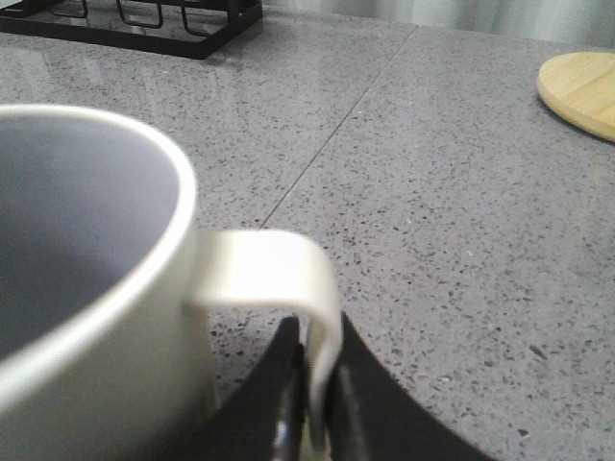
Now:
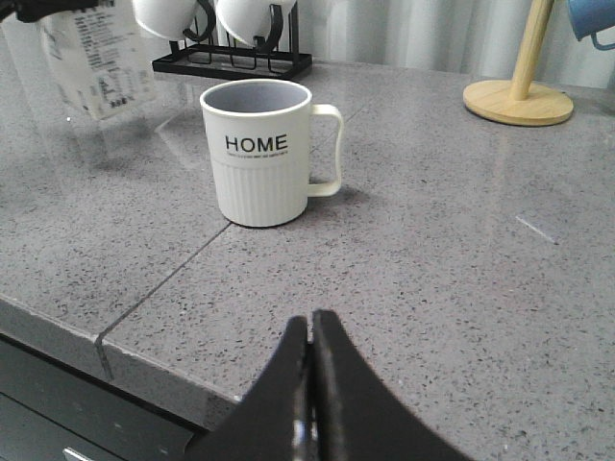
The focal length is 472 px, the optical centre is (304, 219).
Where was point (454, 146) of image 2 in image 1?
[561, 214]
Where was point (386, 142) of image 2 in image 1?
[415, 204]
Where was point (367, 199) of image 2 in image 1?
hidden
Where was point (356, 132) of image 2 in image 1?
[348, 172]
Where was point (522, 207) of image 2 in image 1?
out of view
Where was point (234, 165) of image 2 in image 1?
out of view
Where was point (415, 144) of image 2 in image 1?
[477, 208]
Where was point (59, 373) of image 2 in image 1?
out of view
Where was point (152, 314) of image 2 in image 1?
out of view
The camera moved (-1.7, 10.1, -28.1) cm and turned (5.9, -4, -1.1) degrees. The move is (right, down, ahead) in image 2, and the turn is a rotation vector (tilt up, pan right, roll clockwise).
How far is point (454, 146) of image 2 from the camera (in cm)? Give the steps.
In image 1: (561, 214)
Lens distortion: small
Without the rotation = (561, 214) rotated by (-5.9, 4, 1.1) degrees = (606, 269)
Shift in x = 606 - 454 = 152 px
Pixels from centre = 606 - 304 = 302 px
Depth = (focal length · move right - pixels from centre · move ahead) / shift = (472 · (-1.7) - 302 · (-28.1)) / 152 = (-802.4 - (-8486.2)) / 152 = 7683.8 / 152 = 50.6 cm
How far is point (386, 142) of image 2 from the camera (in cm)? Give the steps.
In image 1: (415, 204)
Lens distortion: small
Without the rotation = (415, 204) rotated by (-5.9, 4, 1.1) degrees = (451, 255)
Shift in y = 255 - 142 = 113 px
Pixels from centre = 255 - 219 = 36 px
Depth = (focal length · move down - pixels from centre · move ahead) / shift = (472 · 10.1 - 36 · (-28.1)) / 113 = (4767.2 - (-1011.6)) / 113 = 5778.8 / 113 = 51.1 cm
